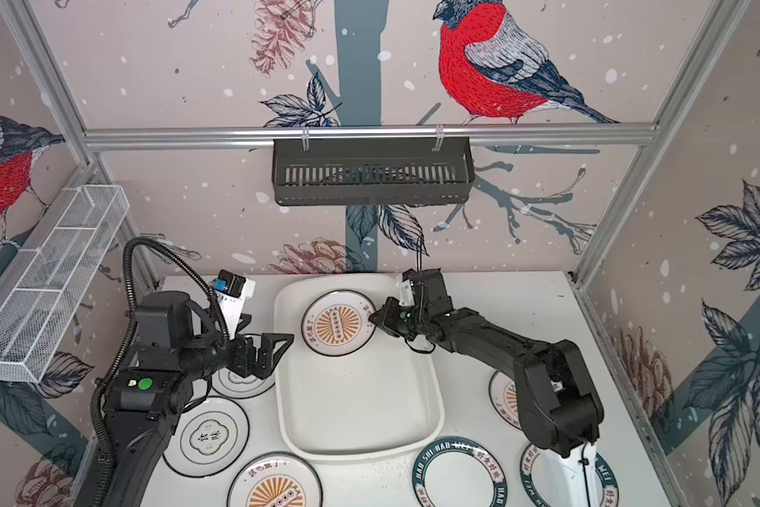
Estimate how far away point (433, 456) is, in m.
0.904
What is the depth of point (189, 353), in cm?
59.9
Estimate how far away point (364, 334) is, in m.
1.005
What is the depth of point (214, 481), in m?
0.876
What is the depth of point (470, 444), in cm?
91.4
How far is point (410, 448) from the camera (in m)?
0.833
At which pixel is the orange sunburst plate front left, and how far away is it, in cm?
(274, 499), 85.7 cm
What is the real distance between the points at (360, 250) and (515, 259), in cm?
42.4
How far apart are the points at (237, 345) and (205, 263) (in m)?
0.660
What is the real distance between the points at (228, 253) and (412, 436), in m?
0.687
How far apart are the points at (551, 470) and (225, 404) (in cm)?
65.4
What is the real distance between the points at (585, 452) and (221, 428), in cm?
68.3
